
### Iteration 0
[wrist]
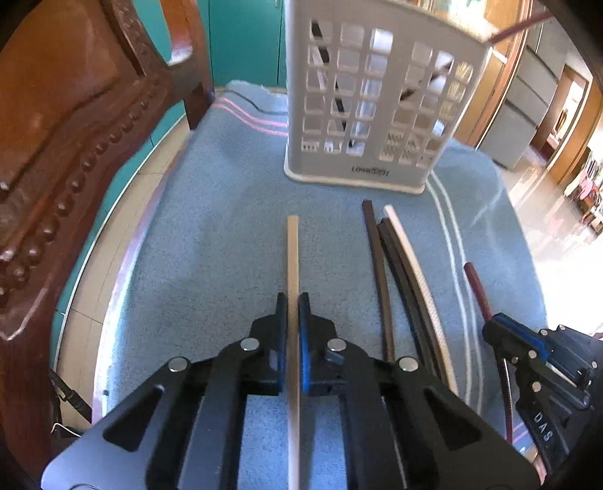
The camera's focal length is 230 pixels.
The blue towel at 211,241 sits 6 in from the camera.
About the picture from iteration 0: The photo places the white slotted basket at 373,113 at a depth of 5 in.
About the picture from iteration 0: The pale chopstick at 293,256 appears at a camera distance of 6 in.

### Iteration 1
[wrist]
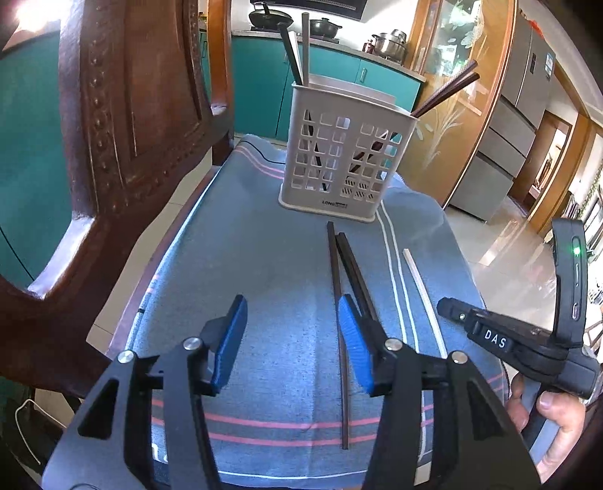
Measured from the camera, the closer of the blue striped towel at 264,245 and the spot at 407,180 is the blue striped towel at 264,245.
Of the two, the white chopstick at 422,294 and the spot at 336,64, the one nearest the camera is the white chopstick at 422,294.
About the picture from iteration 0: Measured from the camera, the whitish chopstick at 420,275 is 6 in away.
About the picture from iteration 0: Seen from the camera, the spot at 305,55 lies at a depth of 4 in.

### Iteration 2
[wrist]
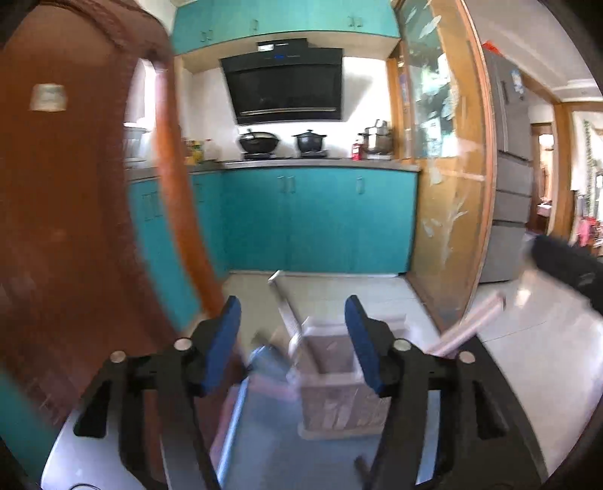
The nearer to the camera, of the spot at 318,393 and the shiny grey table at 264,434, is the spot at 318,393.
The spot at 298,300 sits 53 in from the camera.
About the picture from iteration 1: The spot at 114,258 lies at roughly 5 in from the camera.
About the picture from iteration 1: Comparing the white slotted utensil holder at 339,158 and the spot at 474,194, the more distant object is the spot at 474,194.
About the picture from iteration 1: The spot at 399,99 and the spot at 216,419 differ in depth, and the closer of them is the spot at 216,419.
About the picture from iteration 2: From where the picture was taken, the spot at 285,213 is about 59 in away.
